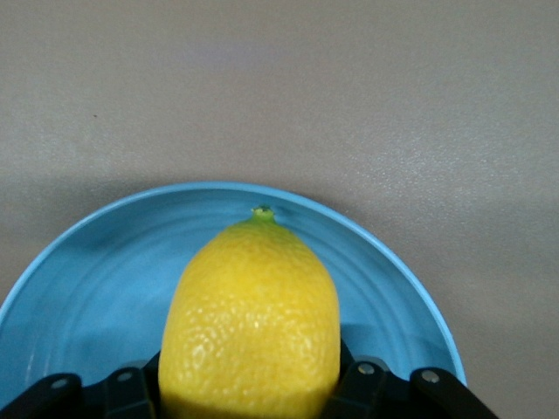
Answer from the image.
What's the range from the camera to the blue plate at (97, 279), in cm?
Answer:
Maybe 14.4 centimeters.
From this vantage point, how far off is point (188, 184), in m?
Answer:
It's roughly 0.125 meters from the lens.
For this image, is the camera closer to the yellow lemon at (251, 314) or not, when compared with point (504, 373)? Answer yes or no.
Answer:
yes
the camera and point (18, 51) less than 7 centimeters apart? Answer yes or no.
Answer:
no
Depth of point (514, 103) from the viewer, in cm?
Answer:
That's 14.6 centimeters.
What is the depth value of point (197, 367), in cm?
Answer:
Around 9.3 centimeters.
